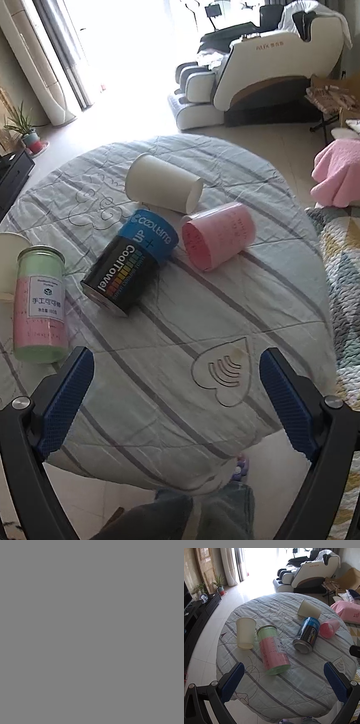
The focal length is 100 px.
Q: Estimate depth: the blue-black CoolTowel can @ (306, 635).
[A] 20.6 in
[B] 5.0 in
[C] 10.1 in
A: C
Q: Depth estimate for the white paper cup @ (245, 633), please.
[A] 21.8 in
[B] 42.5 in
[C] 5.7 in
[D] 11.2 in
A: D
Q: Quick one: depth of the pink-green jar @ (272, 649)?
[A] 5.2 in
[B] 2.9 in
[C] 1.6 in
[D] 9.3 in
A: D
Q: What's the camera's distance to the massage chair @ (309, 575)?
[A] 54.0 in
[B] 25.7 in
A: A
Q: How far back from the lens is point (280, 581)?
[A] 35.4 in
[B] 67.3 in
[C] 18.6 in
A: B
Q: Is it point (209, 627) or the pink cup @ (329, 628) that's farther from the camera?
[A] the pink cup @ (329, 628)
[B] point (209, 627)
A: B
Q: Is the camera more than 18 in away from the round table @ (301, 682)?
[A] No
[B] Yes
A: A
